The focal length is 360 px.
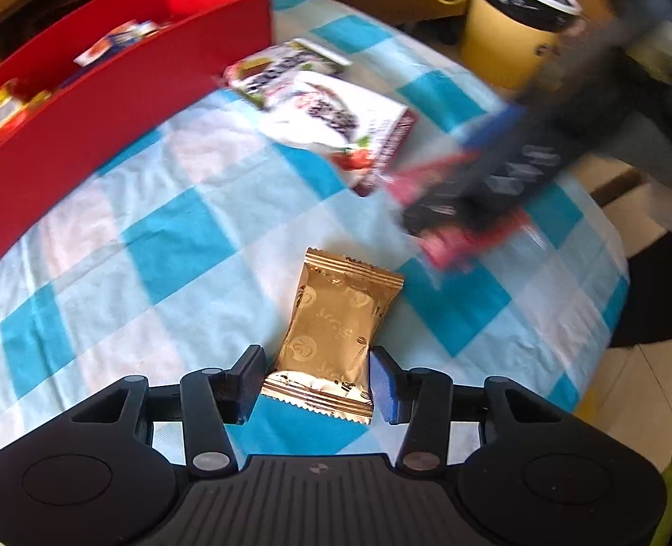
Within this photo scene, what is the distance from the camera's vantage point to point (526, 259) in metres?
0.195

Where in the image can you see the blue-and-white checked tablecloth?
(167, 239)

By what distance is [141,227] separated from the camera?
184 mm

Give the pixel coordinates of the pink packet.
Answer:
(458,239)

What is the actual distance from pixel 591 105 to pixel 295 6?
33.5 cm

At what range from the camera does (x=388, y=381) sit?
0.362 ft

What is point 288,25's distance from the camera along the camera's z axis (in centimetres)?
27.6

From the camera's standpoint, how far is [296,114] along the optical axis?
20.5 centimetres

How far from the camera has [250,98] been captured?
0.701 ft

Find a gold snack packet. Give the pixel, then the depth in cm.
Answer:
(334, 329), 15.1 cm

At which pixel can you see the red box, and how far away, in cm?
[105,110], 17.2 cm

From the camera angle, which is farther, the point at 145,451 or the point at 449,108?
the point at 449,108

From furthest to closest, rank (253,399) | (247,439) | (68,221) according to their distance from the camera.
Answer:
(68,221), (247,439), (253,399)

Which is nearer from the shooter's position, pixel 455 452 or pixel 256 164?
pixel 455 452

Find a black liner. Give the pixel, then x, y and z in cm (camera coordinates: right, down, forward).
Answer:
(504, 0), at (33.9, -53.3, 48.7)

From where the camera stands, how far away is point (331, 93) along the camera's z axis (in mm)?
207

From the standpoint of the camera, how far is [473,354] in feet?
0.559

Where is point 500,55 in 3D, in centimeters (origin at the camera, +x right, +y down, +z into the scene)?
(36.5, -47.2, 61.2)

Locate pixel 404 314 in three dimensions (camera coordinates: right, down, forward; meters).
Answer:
(0.034, 0.021, 0.176)

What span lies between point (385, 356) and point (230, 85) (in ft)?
0.689

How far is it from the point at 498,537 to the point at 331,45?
32.8 cm

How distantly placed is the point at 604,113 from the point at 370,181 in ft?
0.475
